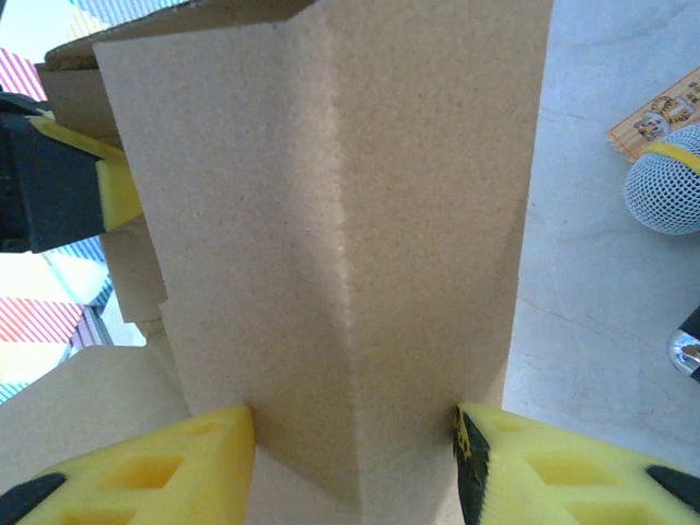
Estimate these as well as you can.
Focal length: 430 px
[request] Figure out the depth difference between point [92, 260] and the closer point [442, 279]
[reply] Point [92, 260] is 64.7 cm farther back.
[request] How far back from the lens is point [372, 428]?
[reply] It's 7.6 cm away.
[request] Checking: how far is point [473, 337] from my camera right now?
[reply] Estimated at 9.1 cm.
[request] How far does the camera sit from point [497, 452]?
[reply] 6.9 cm from the camera.
[request] Which of point [483, 272] or point [546, 187] is the shorter distance from the camera?
[reply] That would be point [483, 272].
[request] distance from point [483, 272] to point [442, 279]?
[reply] Best guess: 1.4 cm.
